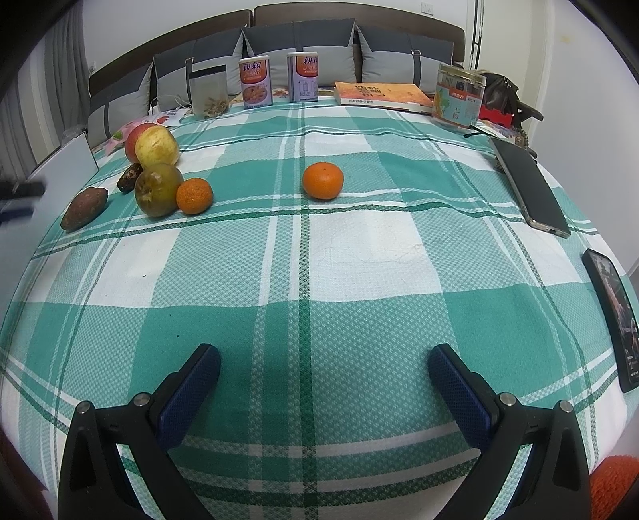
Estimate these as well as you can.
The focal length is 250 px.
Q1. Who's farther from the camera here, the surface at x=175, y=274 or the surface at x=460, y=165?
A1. The surface at x=460, y=165.

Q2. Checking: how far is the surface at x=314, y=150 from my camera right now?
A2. 24.9 cm.

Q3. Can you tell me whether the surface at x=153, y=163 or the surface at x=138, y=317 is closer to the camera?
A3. The surface at x=138, y=317.

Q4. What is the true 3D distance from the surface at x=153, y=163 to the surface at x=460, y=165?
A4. 35.9 cm.

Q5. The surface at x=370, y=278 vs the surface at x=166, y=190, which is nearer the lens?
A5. The surface at x=370, y=278.

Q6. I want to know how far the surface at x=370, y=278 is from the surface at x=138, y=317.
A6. 14.5 cm.

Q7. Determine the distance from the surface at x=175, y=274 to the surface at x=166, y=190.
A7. 8.0 cm.

